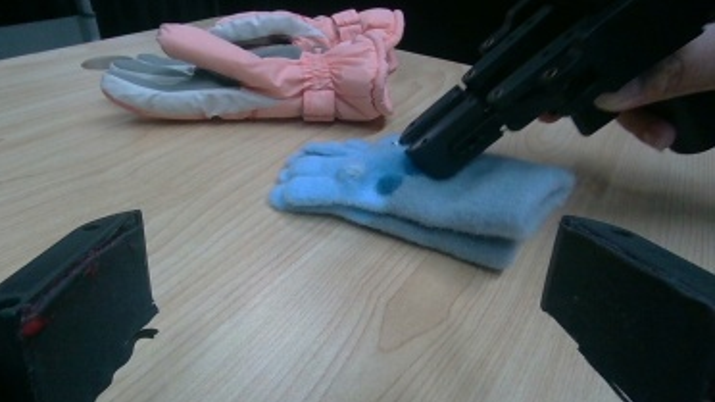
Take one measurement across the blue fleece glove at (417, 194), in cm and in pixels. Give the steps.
True size ≈ 13.1 cm
Endpoints: (285, 167), (541, 221)
Size in pixels = √((541 − 285)² + (221 − 167)²) = 262 px
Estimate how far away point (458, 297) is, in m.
0.175
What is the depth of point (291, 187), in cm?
21.8
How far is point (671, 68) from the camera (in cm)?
16.6
